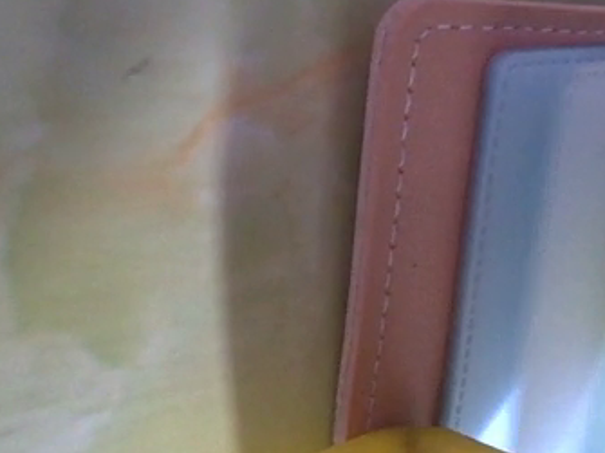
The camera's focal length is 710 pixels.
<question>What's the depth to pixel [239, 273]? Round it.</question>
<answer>about 0.08 m</answer>
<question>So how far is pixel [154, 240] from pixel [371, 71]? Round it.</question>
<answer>about 0.03 m</answer>
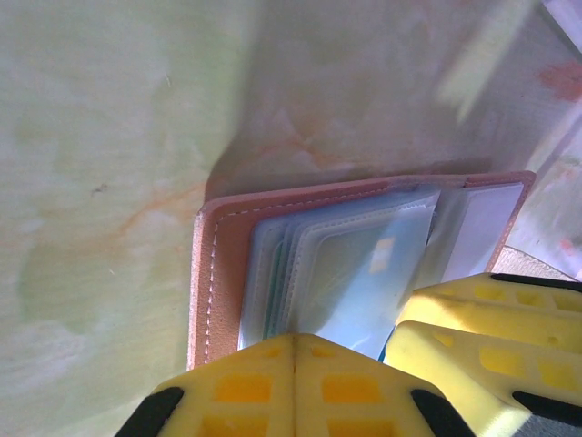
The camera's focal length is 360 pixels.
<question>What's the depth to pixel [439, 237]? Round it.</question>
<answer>about 0.13 m</answer>
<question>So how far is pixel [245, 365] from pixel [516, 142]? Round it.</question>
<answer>about 0.15 m</answer>
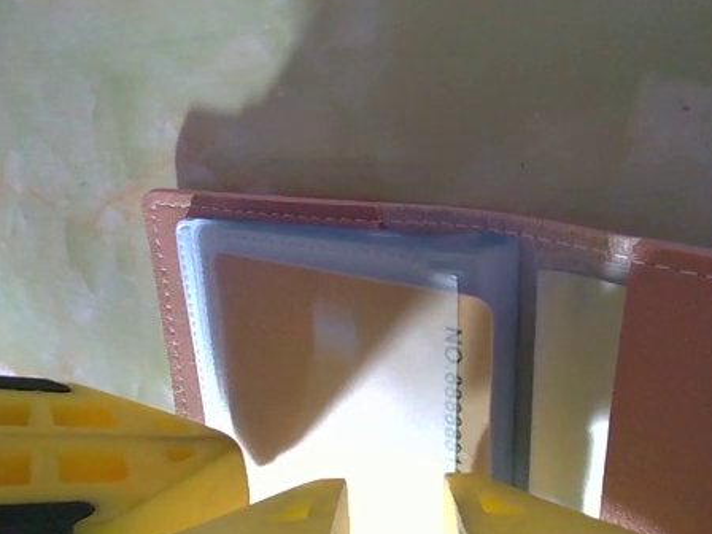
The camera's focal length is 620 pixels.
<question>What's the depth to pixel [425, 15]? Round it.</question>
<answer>about 0.09 m</answer>
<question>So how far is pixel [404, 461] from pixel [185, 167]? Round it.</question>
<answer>about 0.08 m</answer>
